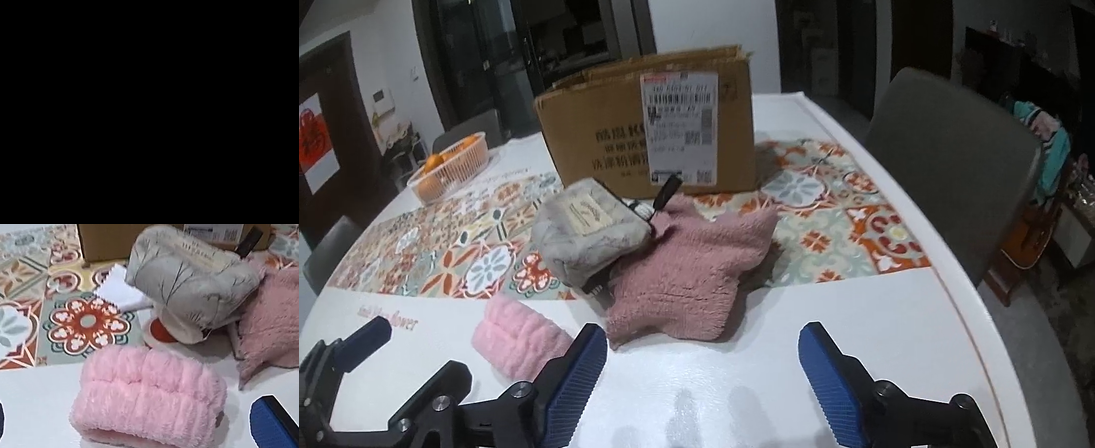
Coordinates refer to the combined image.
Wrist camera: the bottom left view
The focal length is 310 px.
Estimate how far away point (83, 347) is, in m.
0.26
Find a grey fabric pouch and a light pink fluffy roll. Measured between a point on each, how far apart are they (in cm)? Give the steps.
Grey fabric pouch: pixel (192, 281), depth ≈ 19.3 cm
Light pink fluffy roll: pixel (148, 401), depth ≈ 16.1 cm
Difference across the image ≈ 7.3 cm
Depth difference = 19.3 − 16.1 = 3.2 cm
Total distance = √(difference across the image² + depth difference²) = √(7.3² + 3.2²) = 8.0 cm
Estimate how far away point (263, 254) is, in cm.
36.6
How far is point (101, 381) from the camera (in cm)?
17.5
